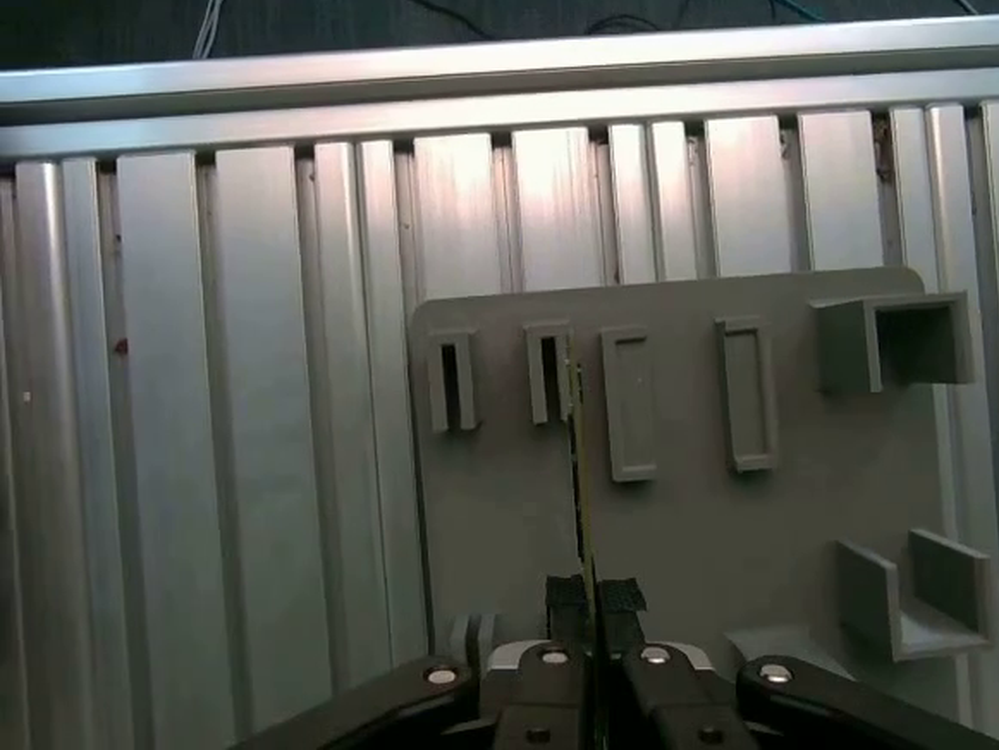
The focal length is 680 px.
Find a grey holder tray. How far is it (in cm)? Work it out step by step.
Location: (762, 424)
Edges: (425, 526), (938, 488)
Size in pixels = √((938 - 425)² + (526 - 488)²) = 514 px
Real size ≈ 20.6 cm
Depth = focal length · real size / size in pixels = 680 · 20.6 / 514 = 27.3 cm
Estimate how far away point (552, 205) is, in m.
0.277
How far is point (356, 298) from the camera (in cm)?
27.4
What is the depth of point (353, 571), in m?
0.270
